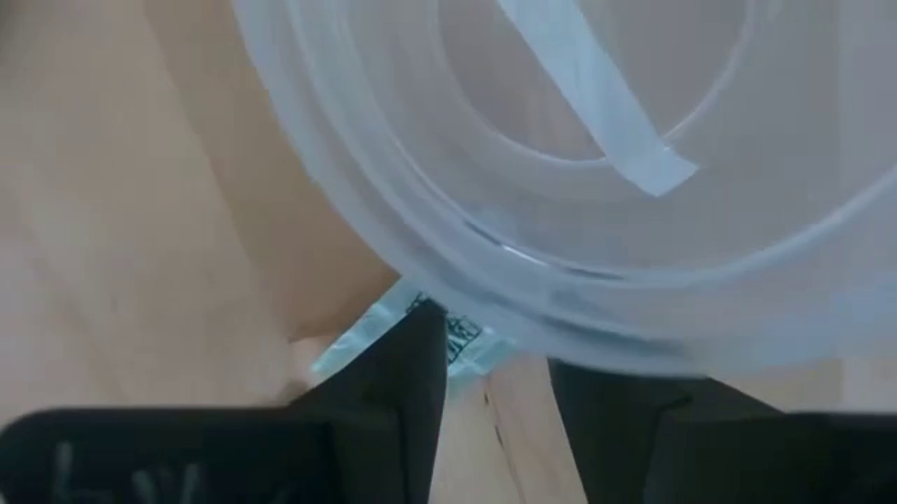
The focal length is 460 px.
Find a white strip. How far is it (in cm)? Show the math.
Pixel: (543, 21)
Opposite edges: (570, 105), (618, 71)
Size in the image = sqrt((618 - 570)^2 + (105 - 71)^2) = 59 px
True size: about 1.2 cm
Depth = focal length * true size / size in the image = 460 * 1.2 / 59 = 9.4 cm
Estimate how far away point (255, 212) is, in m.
0.105
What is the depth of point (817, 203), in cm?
10.7
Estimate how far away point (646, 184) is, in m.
0.104
